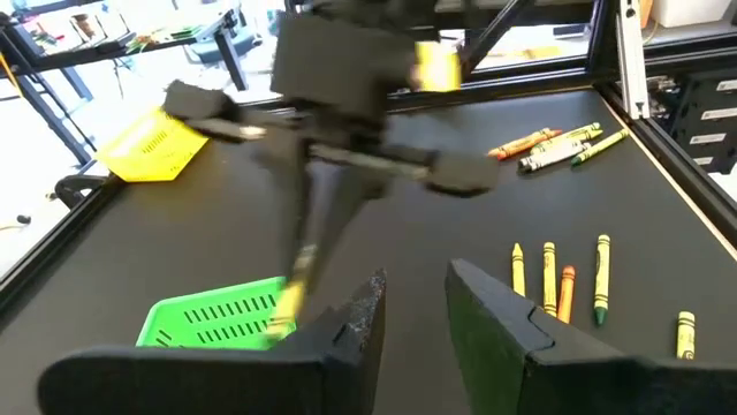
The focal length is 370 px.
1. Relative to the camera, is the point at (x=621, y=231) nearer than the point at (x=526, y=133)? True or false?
true
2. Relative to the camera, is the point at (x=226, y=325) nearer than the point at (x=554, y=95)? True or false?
true
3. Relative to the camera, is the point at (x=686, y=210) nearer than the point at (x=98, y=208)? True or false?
true
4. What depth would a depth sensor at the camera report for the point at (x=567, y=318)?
276 mm
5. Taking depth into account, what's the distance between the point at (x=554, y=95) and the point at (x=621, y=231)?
276 mm
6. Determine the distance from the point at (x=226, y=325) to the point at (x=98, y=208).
367 mm
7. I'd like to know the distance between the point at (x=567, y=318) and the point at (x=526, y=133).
275 mm
